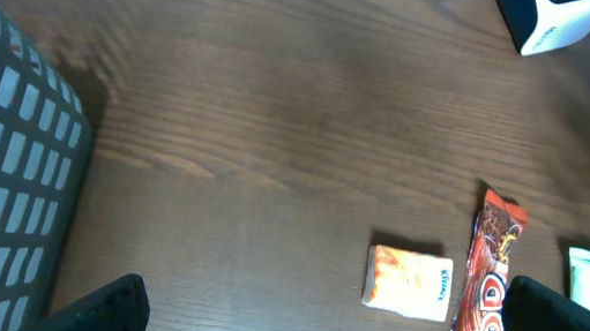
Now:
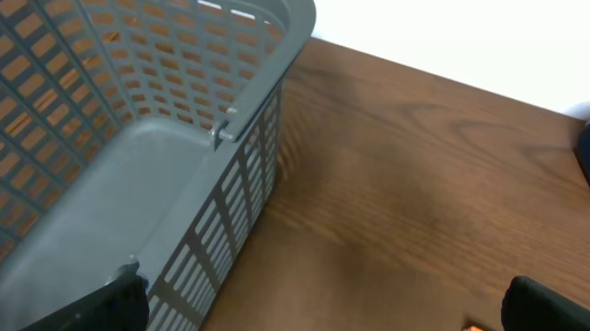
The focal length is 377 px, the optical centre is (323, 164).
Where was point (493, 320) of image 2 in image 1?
[404, 226]
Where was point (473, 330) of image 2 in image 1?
[379, 249]
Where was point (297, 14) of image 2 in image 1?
out of view
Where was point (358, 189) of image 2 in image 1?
[219, 96]
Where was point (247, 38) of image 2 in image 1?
out of view
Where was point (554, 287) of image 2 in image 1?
[472, 170]
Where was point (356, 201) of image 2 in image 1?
[218, 113]
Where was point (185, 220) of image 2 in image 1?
out of view
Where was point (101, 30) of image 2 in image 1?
out of view
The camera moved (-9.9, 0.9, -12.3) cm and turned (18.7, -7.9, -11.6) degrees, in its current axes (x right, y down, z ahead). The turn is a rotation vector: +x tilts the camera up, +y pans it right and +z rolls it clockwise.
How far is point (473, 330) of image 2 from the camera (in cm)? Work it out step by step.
Match in image 1: (379, 249)
Lens distortion: small
Corrected for the turn = (379, 249) rotated by (-18.7, 7.9, 11.6) degrees = (411, 417)
Parallax in y = 417 - 330 = 87 px
Pixels from centre = 417 - 164 = 253 px
Depth = (focal length · move down - pixels from centre · move ahead) / parallax = (377 · 0.9 - 253 · (-12.3)) / 87 = (339.3 - (-3111.9)) / 87 = 3451.2 / 87 = 39.7 cm
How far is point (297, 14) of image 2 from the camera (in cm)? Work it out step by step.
Match in image 1: out of view, so can't triangulate
Depth ≈ 28.7 cm
